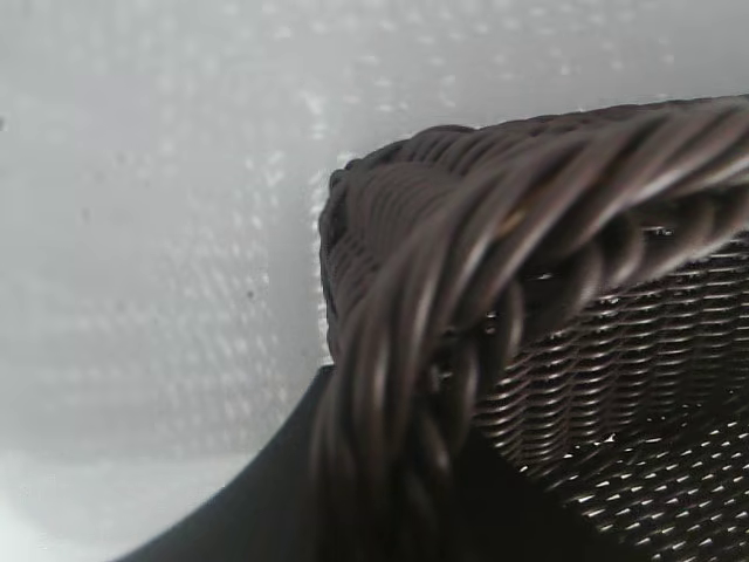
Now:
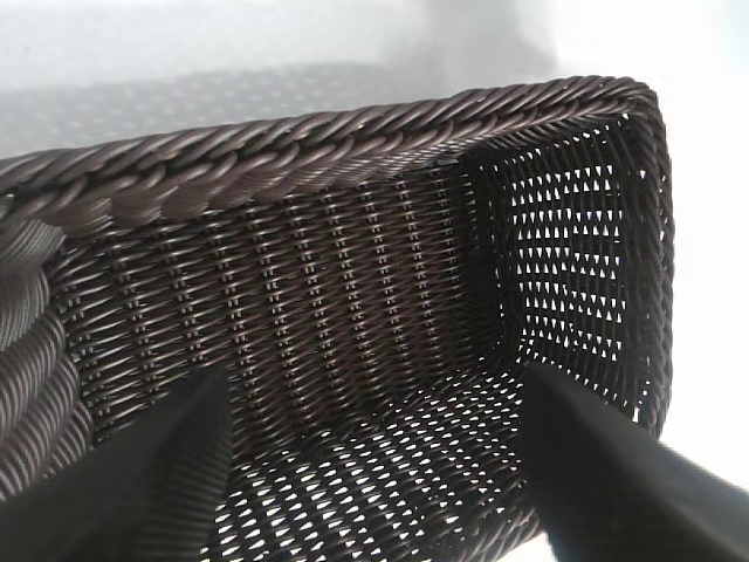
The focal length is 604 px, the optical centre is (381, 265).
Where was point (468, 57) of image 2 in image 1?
out of view
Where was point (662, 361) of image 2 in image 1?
out of view
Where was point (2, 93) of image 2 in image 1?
out of view
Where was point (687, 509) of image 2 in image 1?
on the gripper
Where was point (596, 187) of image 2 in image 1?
out of view
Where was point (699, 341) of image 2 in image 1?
out of view
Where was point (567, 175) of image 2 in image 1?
out of view
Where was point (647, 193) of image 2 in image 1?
out of view
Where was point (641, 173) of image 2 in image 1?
out of view
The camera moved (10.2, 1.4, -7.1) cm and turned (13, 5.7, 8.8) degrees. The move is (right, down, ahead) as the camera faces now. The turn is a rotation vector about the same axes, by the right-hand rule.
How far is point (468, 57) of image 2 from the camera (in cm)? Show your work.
Same point in image 1: out of view, so can't triangulate
Depth ≈ 32.2 cm
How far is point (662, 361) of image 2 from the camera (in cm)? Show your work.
Same point in image 1: out of view, so can't triangulate
Depth ≈ 28.0 cm
